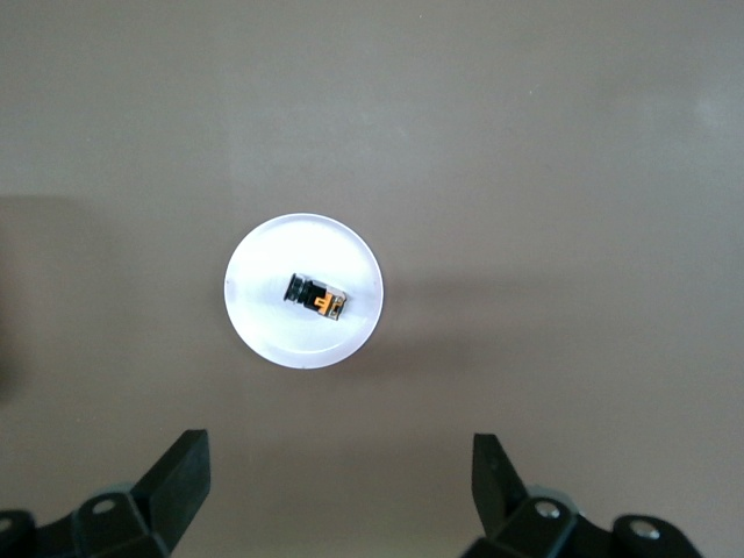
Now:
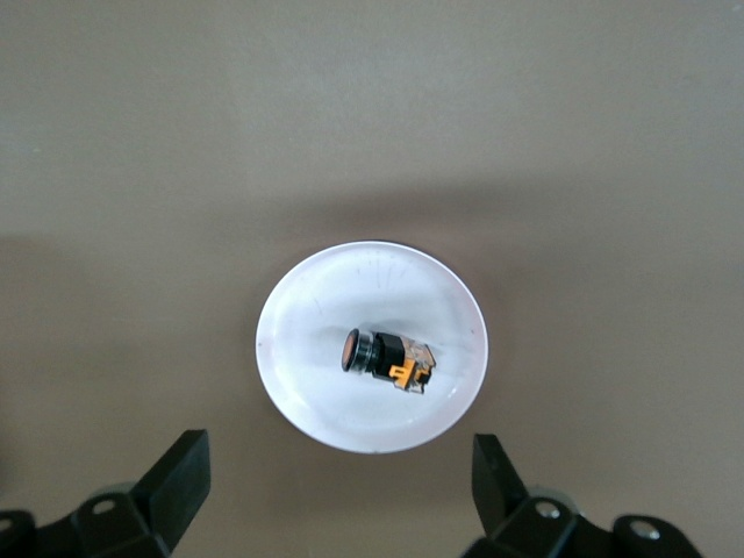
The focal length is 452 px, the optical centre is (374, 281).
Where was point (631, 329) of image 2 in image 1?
[481, 289]
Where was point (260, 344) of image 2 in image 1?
[228, 282]
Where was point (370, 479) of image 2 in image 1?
[299, 396]
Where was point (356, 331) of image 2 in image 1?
[294, 274]
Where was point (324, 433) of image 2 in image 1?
[268, 353]
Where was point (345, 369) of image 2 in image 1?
[284, 298]
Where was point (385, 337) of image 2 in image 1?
[314, 281]
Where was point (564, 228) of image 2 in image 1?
[435, 216]
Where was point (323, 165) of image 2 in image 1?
[281, 164]
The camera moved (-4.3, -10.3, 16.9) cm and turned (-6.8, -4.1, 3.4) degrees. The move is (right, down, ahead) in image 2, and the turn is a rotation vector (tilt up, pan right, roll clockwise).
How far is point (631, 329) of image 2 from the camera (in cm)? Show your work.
In image 1: (481, 289)
Lens distortion: small
With the camera's turn undone = (481, 289) rotated by (6.8, 4.1, -3.4) degrees = (515, 227)
Parallax in x = 515 - 631 = -116 px
Pixels from centre = 515 - 374 = 141 px
Depth = (focal length × move right - pixels from centre × move ahead) / parallax = (452 × (-4.3) - 141 × 16.9) / (-116) = (-1943.6 - 2382.9) / (-116) = -4326.5 / (-116) = 37.3 cm
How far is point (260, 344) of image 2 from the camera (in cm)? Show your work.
In image 1: (228, 282)
Lens distortion: small
With the camera's turn undone = (228, 282) rotated by (6.8, 4.1, -3.4) degrees = (261, 236)
Parallax in y = 236 - 344 = -108 px
Pixels from centre = 236 - 281 = -45 px
Depth = (focal length × move down - pixels from centre × move ahead) / parallax = (452 × (-10.3) - (-45) × 16.9) / (-108) = (-4655.6 - (-760.5)) / (-108) = -3895.1 / (-108) = 36.1 cm
